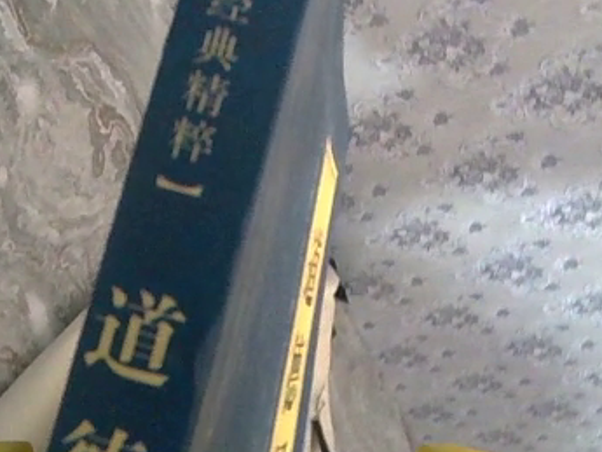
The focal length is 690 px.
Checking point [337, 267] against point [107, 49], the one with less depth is point [107, 49].
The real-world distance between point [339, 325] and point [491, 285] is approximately 5.6 inches.
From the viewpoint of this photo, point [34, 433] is 10.2 inches away.
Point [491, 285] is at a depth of 25.2 inches.
